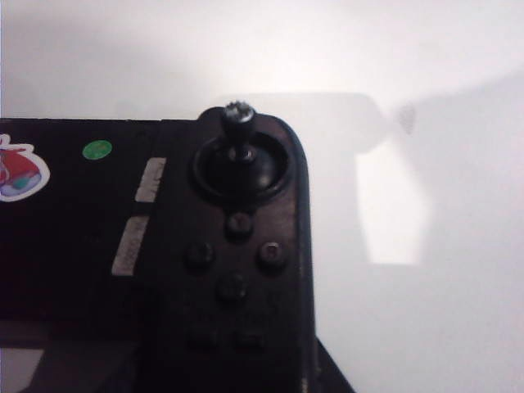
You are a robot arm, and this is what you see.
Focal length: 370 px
distance camera the controller at <157, 233>
Give it in millimeters. No need to be exact. Reply in plain English. Approximately 94 mm.
my fingertips and the red sticker at <24, 172>: how far apart? Give it in millimeters. No need to be exact. Reply in plain English. It's 87 mm.
Homework: in the wrist camera image, how far above or below the gripper axis is the controller at <157, 233>? Give it in millimeters. No need to be exact. Reply in plain English. About 24 mm up.
If you want to line up with the controller at <157, 233>, is it a left or a right move? Reply in plain English. Left, judging by the image.
